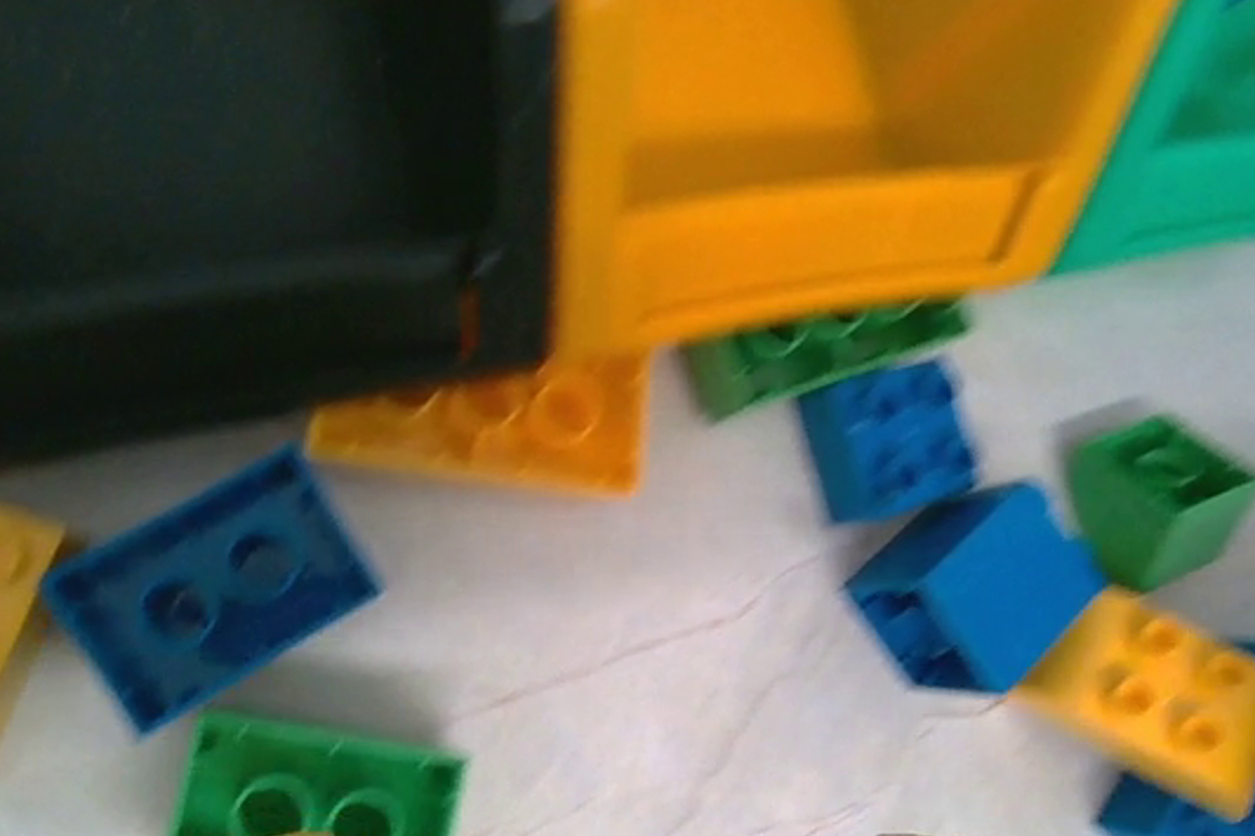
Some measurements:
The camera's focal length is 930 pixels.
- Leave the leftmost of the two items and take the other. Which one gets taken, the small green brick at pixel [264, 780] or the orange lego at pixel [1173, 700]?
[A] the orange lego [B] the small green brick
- [A] the orange lego
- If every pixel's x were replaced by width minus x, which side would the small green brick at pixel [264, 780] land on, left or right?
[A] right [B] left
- [A] right
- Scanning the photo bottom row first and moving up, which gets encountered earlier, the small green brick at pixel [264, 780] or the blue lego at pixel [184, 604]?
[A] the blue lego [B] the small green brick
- [B] the small green brick
